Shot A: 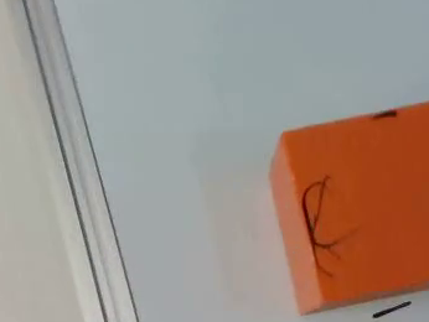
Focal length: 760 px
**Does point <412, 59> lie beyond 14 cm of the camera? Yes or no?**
Yes.

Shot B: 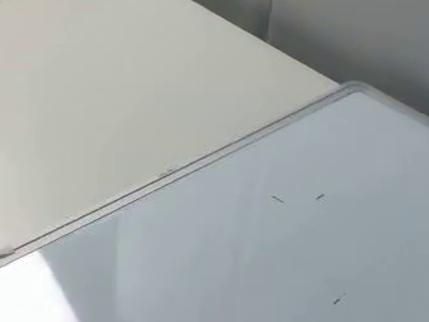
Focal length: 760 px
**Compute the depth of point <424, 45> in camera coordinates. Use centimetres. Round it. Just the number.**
87

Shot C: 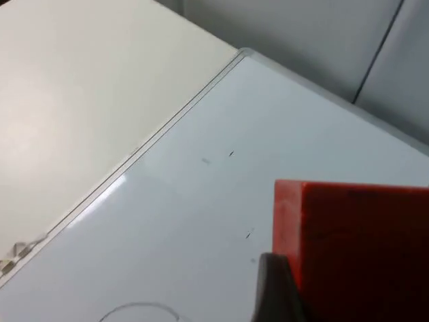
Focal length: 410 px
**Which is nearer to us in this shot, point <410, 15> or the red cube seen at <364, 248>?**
red cube seen at <364, 248>

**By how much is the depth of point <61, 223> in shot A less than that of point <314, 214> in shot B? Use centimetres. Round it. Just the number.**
44

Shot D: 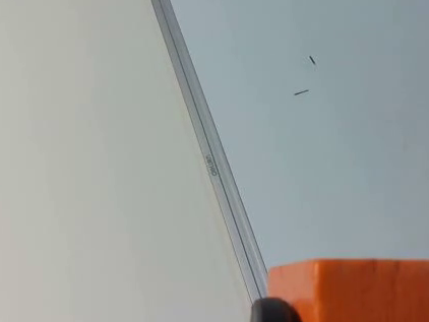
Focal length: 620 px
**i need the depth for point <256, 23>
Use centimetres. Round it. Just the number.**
61

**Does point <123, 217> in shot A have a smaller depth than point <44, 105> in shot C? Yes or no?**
Yes.

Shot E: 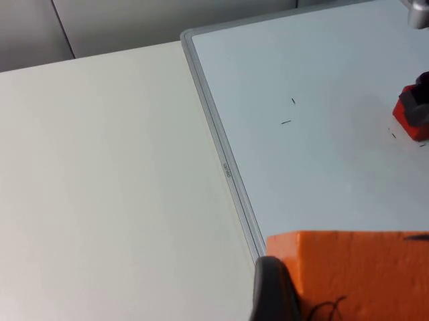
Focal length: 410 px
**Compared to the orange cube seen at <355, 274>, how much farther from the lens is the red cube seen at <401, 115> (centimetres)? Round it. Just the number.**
42

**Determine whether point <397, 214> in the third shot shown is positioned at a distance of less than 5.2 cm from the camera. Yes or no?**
No.

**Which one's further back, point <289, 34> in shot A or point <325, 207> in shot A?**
point <289, 34> in shot A

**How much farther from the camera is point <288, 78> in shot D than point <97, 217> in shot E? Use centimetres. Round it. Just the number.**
8

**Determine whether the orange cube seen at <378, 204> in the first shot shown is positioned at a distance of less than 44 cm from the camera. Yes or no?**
Yes.

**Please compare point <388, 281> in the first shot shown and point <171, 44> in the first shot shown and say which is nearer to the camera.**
point <388, 281> in the first shot shown

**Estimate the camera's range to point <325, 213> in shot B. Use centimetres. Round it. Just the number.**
71

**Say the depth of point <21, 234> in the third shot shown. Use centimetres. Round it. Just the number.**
55

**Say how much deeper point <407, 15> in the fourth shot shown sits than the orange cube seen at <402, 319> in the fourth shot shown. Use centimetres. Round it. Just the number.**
51

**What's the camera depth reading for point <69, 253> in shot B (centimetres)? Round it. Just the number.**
63

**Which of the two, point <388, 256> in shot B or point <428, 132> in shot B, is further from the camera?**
point <428, 132> in shot B

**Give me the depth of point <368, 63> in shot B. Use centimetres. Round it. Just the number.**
94

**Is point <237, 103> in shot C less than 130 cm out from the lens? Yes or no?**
Yes.

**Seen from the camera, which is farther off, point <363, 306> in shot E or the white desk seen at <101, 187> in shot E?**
white desk seen at <101, 187> in shot E

